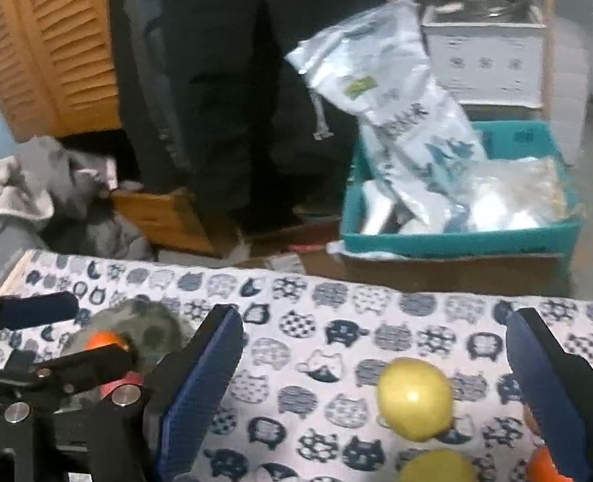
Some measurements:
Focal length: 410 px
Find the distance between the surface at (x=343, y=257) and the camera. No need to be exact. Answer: About 62 centimeters.
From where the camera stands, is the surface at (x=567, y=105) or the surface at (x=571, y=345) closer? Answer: Going with the surface at (x=571, y=345).
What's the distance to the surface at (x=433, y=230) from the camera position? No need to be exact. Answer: Roughly 58 centimeters.
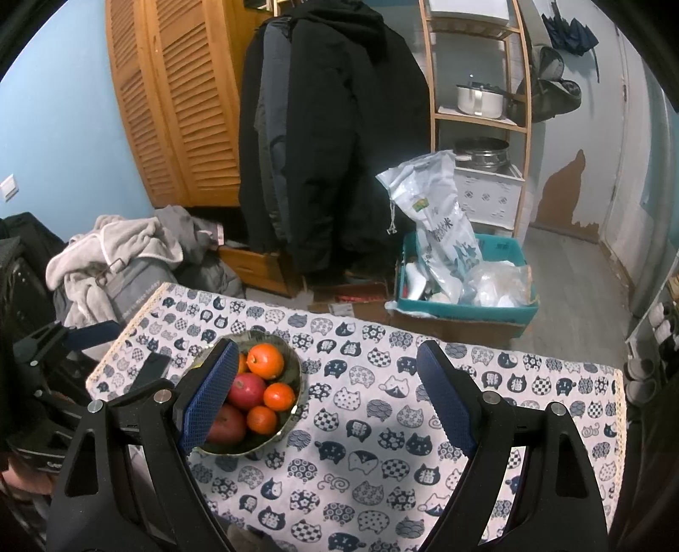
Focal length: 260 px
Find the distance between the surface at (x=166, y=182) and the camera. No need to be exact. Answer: About 94 centimeters.
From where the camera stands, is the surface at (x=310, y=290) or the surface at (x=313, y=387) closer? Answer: Going with the surface at (x=313, y=387).
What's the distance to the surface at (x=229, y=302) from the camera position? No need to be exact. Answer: Roughly 57 centimeters.
